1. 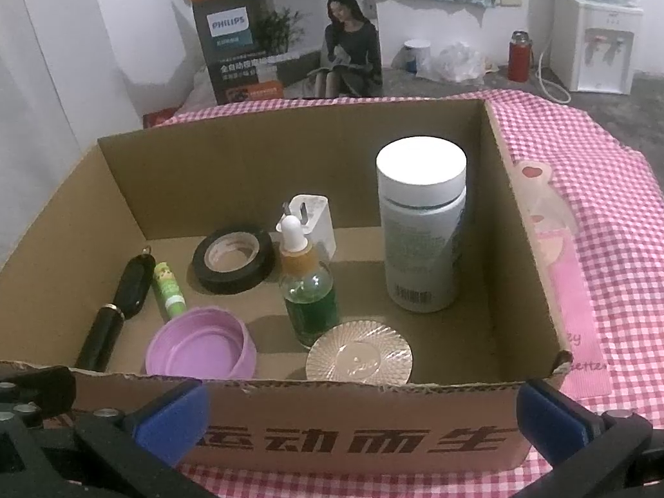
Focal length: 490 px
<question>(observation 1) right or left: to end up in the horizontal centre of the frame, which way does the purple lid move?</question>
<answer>Right.</answer>
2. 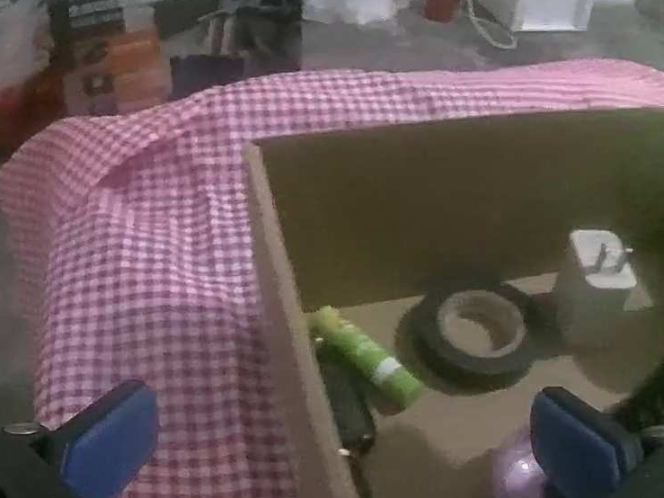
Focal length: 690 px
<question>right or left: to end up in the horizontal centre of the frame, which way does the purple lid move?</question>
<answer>Left.</answer>
